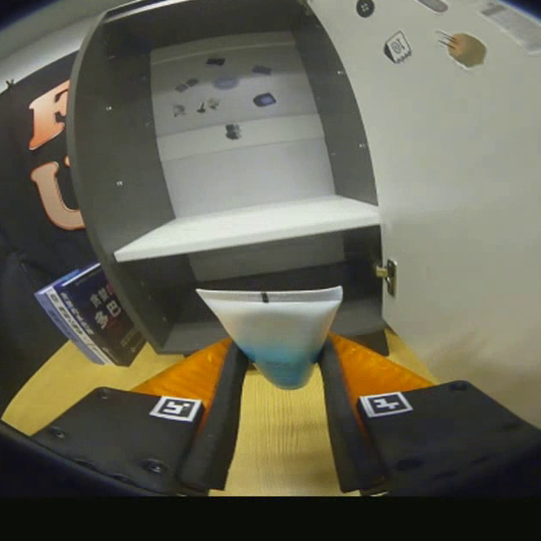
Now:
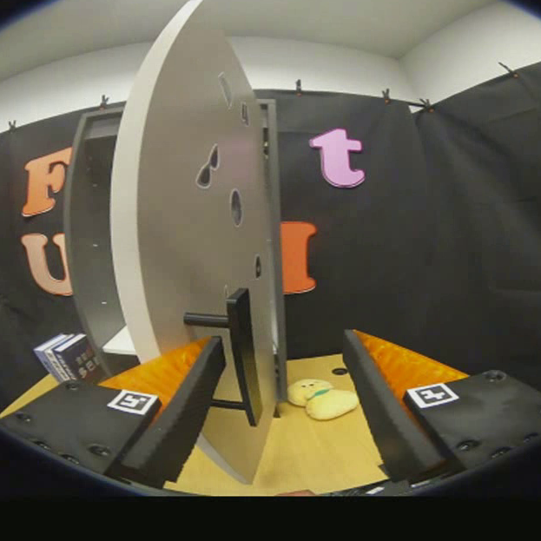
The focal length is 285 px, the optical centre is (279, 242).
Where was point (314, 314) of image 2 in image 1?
hidden
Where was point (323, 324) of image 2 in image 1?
hidden
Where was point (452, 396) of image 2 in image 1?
on the gripper
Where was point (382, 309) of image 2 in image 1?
hidden
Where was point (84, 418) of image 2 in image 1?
on the gripper
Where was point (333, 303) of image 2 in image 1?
hidden
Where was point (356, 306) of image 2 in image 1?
hidden
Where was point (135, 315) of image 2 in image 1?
moved
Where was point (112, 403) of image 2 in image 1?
on the gripper
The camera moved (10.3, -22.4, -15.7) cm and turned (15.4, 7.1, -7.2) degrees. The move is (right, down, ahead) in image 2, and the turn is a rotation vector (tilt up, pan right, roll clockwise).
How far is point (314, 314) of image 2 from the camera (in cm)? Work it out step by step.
In image 1: hidden, so can't triangulate
Depth ≈ 95.6 cm
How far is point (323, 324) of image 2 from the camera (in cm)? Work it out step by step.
In image 1: hidden, so can't triangulate
Depth ≈ 96.2 cm
